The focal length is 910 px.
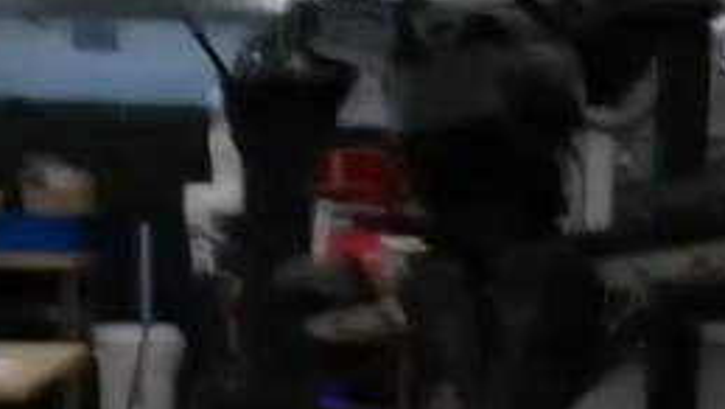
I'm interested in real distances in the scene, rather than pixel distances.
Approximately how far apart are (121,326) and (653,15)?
3.677 m

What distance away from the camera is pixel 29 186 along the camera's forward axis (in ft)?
12.621

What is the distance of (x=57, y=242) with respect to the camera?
3.772 meters

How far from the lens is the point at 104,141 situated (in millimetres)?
3964

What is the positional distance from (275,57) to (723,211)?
396 millimetres

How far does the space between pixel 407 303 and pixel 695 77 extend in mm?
532

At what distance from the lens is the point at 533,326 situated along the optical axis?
0.311m

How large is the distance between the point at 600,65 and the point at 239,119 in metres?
0.345

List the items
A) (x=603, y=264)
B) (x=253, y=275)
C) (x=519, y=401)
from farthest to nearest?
(x=253, y=275)
(x=603, y=264)
(x=519, y=401)

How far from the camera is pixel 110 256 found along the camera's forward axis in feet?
12.552

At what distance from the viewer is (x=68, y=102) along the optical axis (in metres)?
4.011

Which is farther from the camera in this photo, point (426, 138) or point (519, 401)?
point (426, 138)

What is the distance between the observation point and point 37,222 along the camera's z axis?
378.4 cm

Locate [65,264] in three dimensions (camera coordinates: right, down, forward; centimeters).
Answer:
(-120.2, 24.7, 363.6)

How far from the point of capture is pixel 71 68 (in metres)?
4.061

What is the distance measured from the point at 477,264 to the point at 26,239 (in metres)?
3.704

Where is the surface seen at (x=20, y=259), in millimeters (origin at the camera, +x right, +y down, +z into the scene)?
(-1369, 221, 3595)

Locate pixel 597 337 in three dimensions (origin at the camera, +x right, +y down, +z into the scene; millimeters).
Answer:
(85, 49, 327)

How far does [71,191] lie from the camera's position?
3.885 meters

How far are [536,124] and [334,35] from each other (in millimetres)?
289

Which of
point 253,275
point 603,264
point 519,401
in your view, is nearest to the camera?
point 519,401

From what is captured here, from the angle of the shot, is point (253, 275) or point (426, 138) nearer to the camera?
point (426, 138)
